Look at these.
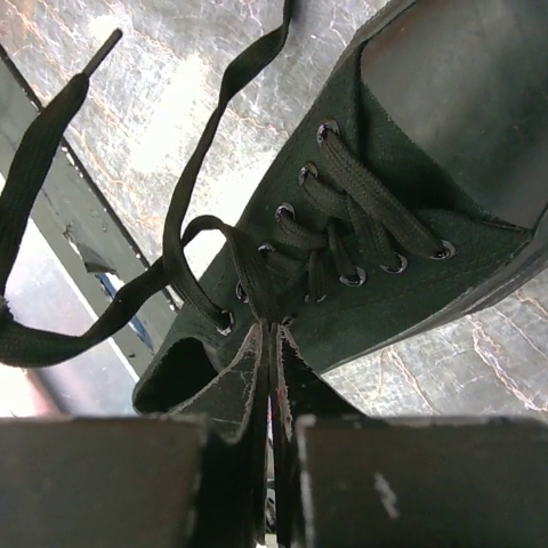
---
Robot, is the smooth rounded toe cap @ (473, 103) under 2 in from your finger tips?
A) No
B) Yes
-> A
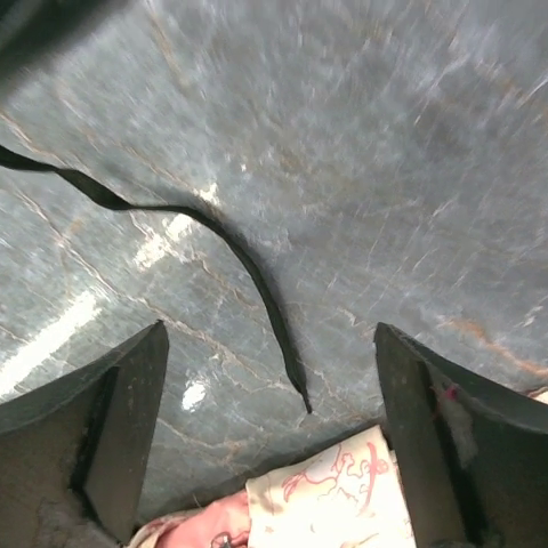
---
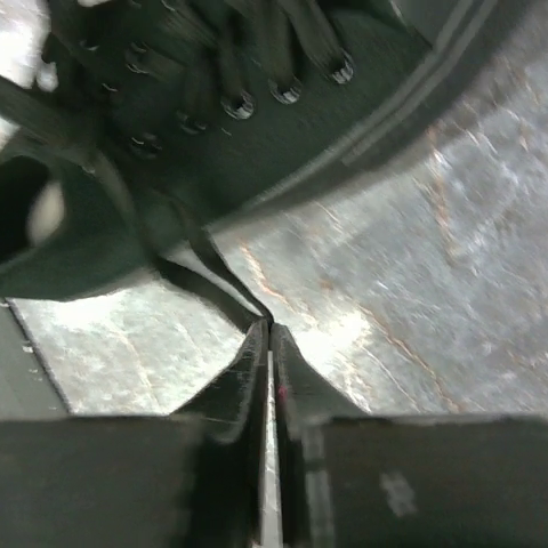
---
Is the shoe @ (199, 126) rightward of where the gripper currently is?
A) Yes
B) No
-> B
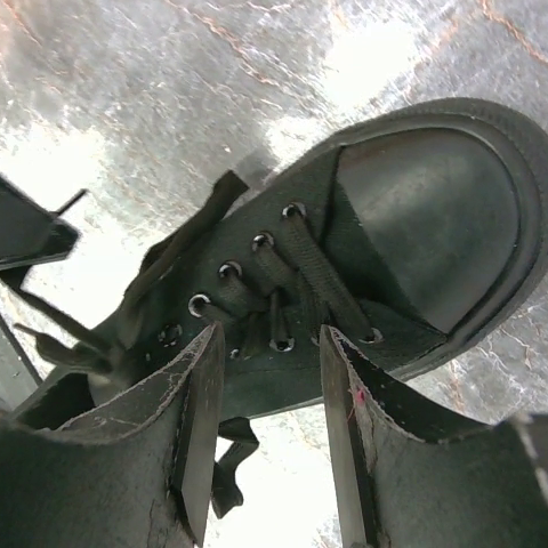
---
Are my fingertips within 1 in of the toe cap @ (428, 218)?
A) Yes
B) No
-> B
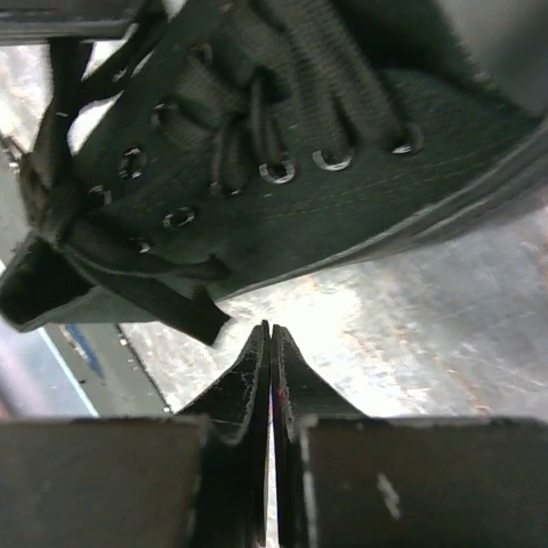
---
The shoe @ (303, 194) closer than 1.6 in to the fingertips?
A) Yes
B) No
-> B
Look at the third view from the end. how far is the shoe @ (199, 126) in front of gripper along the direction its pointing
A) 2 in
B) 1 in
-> A
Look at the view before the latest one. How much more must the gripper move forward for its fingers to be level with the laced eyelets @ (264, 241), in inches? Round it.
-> 1 in.
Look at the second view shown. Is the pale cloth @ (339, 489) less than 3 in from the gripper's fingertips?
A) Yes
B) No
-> B
